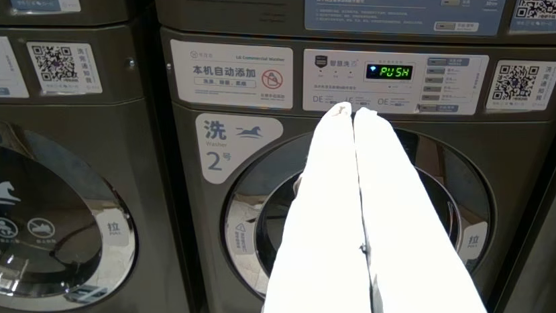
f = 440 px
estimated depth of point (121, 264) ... 1004 millimeters
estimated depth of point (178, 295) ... 1096 millimeters
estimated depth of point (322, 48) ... 657 millimeters
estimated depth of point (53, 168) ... 863 millimeters
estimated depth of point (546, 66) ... 650 millimeters
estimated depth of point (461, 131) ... 725 millimeters
